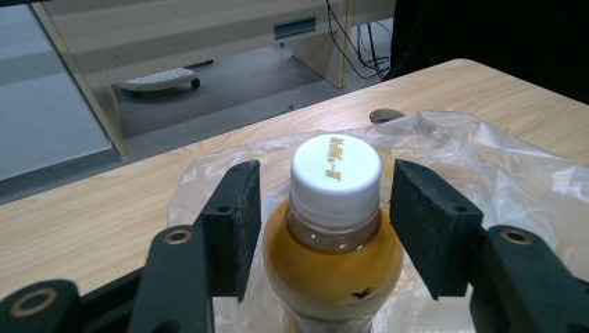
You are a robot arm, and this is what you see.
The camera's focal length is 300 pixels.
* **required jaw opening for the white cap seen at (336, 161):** 2.7cm.
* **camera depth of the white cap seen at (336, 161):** 9.8cm.
